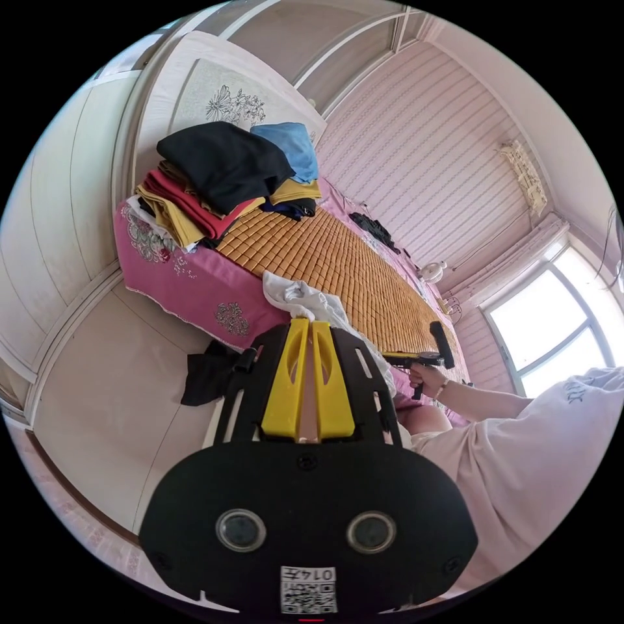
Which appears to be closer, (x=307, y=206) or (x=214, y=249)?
(x=214, y=249)

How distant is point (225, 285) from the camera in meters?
0.438

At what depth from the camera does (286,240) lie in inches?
24.27

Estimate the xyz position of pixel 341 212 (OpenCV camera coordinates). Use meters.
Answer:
(0.213, -0.840, 1.299)

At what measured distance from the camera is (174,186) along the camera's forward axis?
0.263 meters

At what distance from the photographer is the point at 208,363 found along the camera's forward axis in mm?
698

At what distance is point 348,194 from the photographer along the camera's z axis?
191.1cm

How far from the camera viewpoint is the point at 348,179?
1771 mm

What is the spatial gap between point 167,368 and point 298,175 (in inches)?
36.89

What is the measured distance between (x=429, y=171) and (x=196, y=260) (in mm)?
2448

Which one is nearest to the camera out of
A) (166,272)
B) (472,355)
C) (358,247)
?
(166,272)

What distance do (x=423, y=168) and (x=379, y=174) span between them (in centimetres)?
52.9

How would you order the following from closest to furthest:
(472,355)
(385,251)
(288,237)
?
(288,237) → (385,251) → (472,355)

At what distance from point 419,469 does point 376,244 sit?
158.5 centimetres

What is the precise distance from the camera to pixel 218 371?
70.0 cm

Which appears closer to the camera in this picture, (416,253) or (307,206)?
(307,206)

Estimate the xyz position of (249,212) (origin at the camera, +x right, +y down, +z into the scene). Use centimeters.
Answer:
(-23.7, -38.4, 57.8)

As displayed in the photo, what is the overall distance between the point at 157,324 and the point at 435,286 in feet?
9.499

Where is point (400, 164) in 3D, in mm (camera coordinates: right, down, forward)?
(966, -1724, 1483)

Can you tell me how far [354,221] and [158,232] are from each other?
1386 millimetres

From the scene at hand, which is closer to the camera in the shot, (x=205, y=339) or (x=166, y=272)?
(x=166, y=272)

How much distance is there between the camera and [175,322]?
71.2 centimetres

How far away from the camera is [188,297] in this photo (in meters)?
0.497
